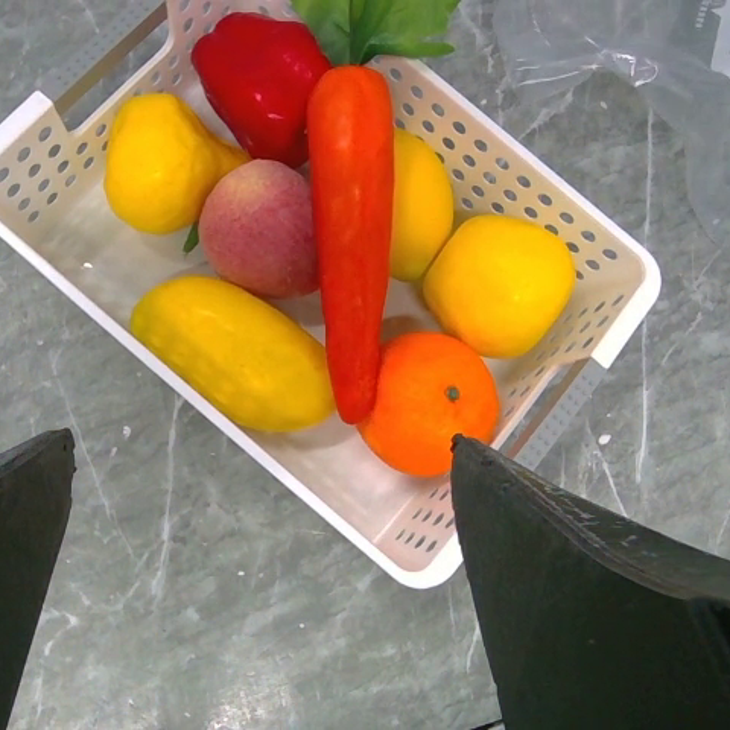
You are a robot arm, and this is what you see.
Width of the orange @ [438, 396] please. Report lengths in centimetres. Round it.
6 cm

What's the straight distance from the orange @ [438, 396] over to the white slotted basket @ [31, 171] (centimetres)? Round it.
24 cm

